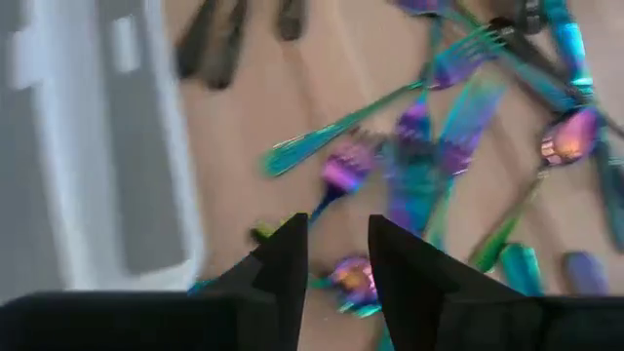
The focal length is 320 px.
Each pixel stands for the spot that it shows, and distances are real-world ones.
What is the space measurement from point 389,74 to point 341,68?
33mm

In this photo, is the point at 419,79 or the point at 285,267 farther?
the point at 419,79

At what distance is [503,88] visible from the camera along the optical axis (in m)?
0.22

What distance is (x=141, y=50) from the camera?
19.8 cm

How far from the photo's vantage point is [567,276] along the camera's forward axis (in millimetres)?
184

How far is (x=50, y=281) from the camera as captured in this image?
155 mm

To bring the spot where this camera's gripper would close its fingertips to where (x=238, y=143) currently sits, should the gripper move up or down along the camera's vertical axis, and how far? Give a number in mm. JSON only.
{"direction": "up", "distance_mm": 38}

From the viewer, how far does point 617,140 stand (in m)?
0.21

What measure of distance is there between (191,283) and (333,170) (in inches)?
3.79

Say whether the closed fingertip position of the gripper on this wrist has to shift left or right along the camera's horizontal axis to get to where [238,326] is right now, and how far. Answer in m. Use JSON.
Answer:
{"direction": "left", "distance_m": 0.018}

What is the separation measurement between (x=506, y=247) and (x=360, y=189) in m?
0.09

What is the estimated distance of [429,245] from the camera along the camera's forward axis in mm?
80

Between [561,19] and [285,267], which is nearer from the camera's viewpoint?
[285,267]

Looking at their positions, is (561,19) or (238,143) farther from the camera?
(561,19)

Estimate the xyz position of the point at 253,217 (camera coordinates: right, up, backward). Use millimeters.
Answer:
(-32, -24, -181)

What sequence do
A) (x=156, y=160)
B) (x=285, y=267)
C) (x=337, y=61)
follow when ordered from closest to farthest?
(x=285, y=267) → (x=156, y=160) → (x=337, y=61)

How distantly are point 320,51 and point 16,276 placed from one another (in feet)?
0.70

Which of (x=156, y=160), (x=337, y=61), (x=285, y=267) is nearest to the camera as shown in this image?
(x=285, y=267)

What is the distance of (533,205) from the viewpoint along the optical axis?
0.642 ft

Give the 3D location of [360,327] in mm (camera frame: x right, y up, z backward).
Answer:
(27, -80, -167)

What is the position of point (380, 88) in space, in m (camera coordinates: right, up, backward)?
(0.048, 0.059, -0.213)

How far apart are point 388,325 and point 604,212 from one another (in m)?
0.20

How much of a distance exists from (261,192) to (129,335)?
15.1 centimetres

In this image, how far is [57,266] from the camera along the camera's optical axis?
15.8 cm

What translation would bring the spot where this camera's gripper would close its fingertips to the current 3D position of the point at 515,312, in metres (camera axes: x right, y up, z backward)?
(0.016, 0.001, 0.068)

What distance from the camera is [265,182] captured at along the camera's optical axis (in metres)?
0.19

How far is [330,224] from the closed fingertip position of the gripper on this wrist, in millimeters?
73
